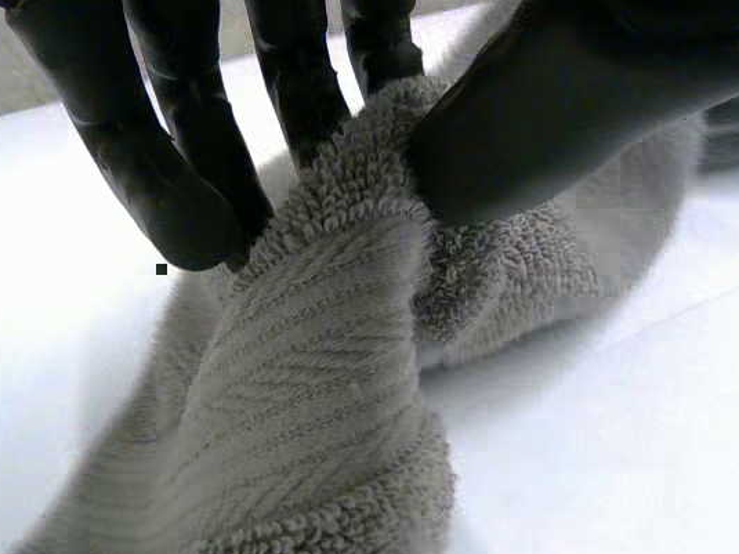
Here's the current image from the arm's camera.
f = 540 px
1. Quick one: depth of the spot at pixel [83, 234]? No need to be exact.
31 centimeters
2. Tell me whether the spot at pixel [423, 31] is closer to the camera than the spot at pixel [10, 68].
no
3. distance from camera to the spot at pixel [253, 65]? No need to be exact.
58 centimeters
